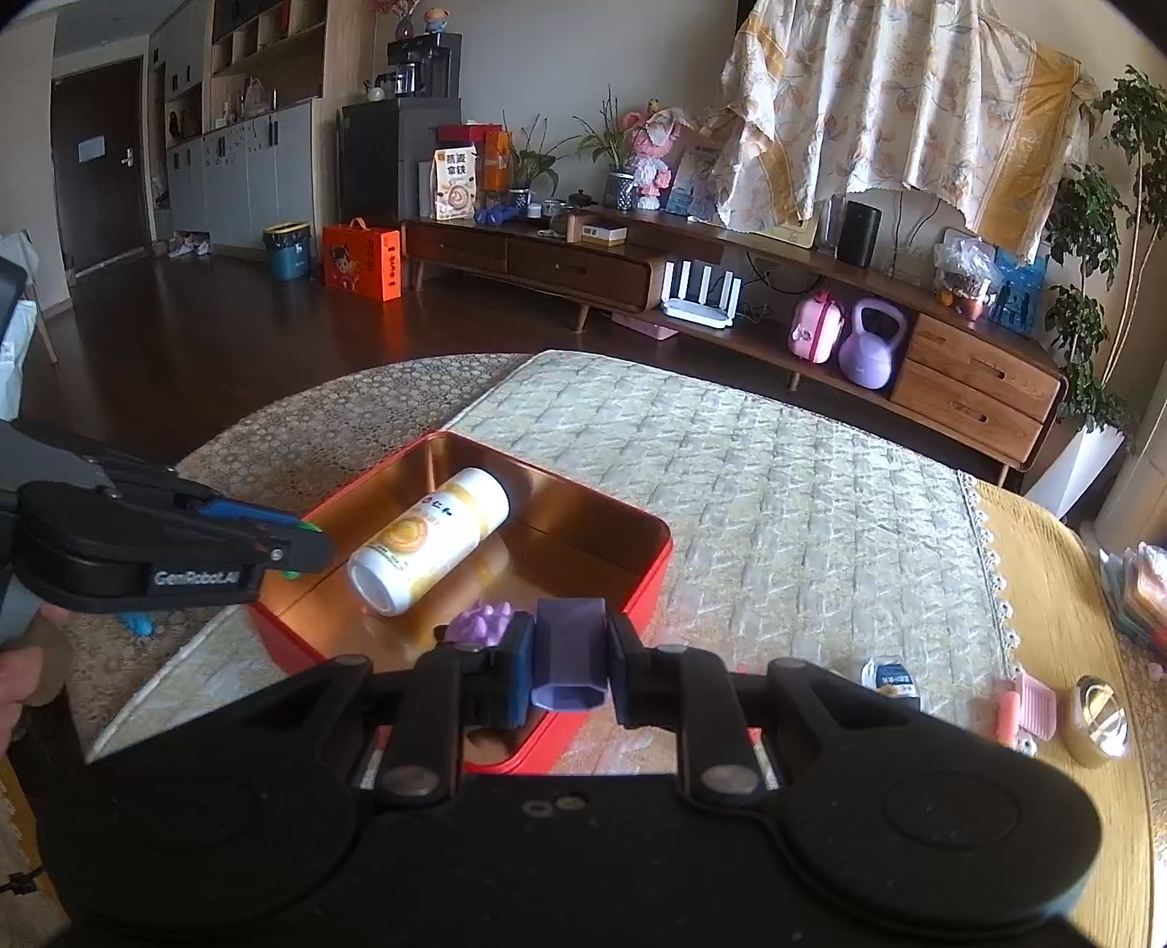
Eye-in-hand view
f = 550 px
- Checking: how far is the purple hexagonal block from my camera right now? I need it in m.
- 0.123 m
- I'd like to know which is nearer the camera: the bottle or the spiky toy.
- the spiky toy
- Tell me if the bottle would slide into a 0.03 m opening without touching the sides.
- no
